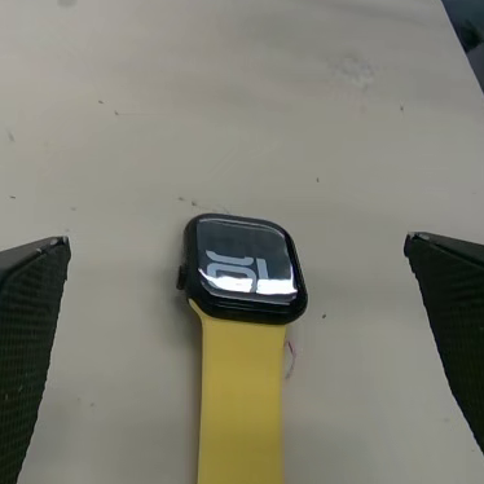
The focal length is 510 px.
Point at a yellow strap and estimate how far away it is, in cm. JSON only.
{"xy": [241, 423], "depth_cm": 13.1}
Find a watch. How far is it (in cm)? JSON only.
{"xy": [241, 275], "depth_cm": 14.8}
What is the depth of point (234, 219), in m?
0.165
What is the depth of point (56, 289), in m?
0.095
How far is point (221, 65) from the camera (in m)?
0.234
